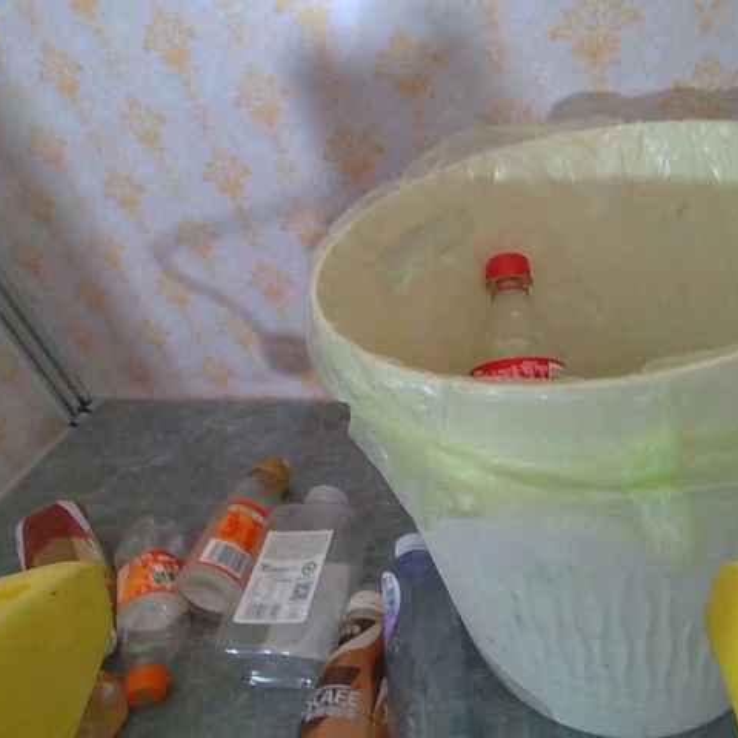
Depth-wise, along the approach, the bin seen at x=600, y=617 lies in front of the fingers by 0.13 m.
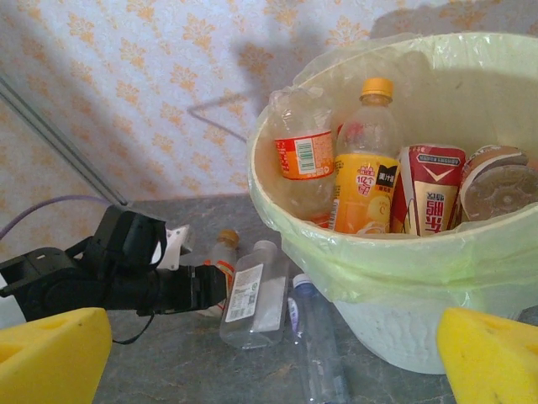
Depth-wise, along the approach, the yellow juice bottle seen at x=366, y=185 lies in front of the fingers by 0.21 m.
